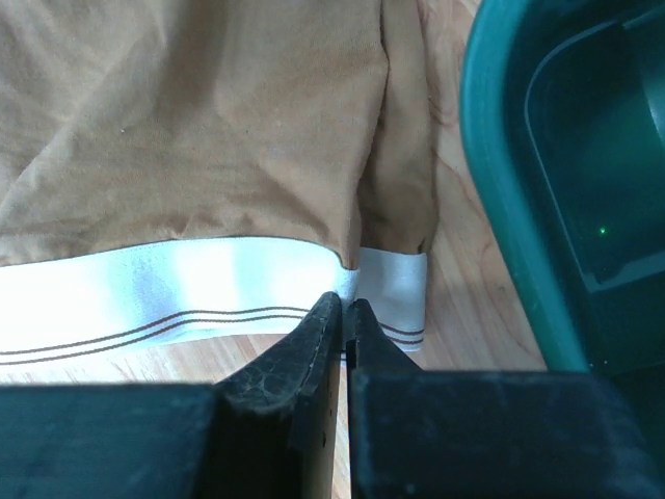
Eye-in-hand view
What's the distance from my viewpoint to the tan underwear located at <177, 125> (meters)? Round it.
0.17m.

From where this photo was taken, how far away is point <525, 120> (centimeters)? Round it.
13cm.

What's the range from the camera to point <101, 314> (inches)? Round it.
7in.

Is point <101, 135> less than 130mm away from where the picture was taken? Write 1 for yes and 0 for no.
0

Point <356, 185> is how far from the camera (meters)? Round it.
0.14m.

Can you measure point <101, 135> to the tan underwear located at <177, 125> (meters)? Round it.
0.03m.

